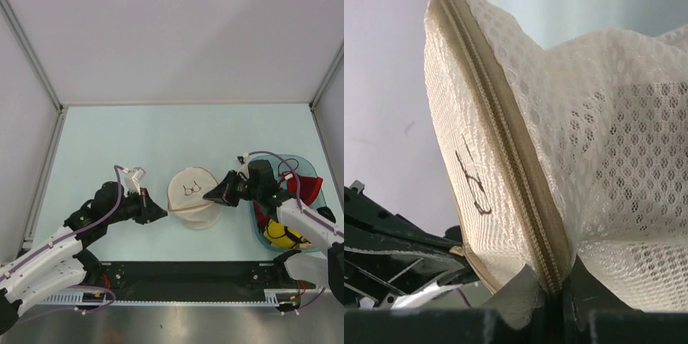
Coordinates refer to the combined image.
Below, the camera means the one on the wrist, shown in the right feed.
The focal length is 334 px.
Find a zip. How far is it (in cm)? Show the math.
Pixel: (506, 163)
Edge pixels: (492, 148), (528, 133)
Size in pixels = √((528 - 492)² + (148 - 133)²) = 39 px
Physical size ≈ 1.1 cm
Depth = focal length × physical size / size in pixels = 334 × 1.1 / 39 = 9.4 cm
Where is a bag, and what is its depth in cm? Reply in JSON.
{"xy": [667, 171], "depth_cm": 13.8}
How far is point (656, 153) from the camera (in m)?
0.137
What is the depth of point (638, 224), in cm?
14.2
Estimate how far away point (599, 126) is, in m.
0.130
